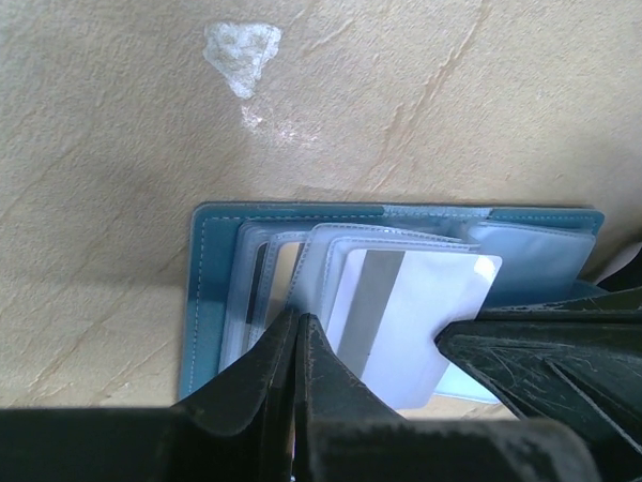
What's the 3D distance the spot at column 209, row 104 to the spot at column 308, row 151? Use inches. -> Just about 1.2 inches.
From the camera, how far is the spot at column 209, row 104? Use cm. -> 10.8 centimeters from the camera.
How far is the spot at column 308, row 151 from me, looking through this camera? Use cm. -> Maybe 12.5 centimeters.
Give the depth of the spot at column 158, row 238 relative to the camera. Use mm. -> About 127 millimeters.
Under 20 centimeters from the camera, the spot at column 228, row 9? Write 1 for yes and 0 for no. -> 1
